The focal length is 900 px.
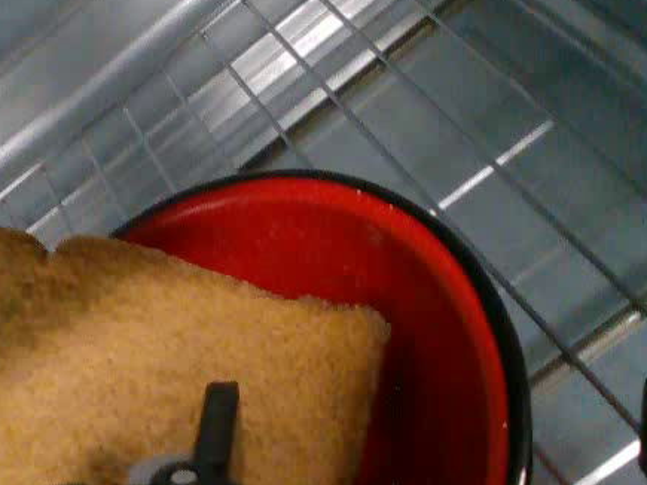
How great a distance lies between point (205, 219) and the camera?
25.6 cm

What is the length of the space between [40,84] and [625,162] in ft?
0.804

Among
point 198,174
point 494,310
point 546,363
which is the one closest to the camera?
point 494,310

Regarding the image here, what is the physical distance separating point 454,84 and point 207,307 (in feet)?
0.516

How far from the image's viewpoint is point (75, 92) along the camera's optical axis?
15.70 inches

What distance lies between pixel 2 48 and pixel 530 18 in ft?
0.712

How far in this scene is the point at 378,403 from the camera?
0.806 feet

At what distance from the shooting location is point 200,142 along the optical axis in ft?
1.266

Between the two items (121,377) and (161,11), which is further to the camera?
(161,11)

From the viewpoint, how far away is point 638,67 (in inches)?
12.46

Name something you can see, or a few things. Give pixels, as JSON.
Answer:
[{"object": "wire oven rack", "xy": [423, 87]}]

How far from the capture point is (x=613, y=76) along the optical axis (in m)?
0.322

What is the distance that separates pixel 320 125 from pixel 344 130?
1.1 centimetres

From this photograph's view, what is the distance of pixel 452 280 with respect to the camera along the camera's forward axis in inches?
8.35

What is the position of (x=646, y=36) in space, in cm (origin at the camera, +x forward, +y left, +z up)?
(31.3, -10.8, 7.0)

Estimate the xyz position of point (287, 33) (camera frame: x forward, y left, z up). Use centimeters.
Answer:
(39.1, 1.6, 9.1)

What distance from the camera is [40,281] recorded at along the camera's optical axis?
24.2cm
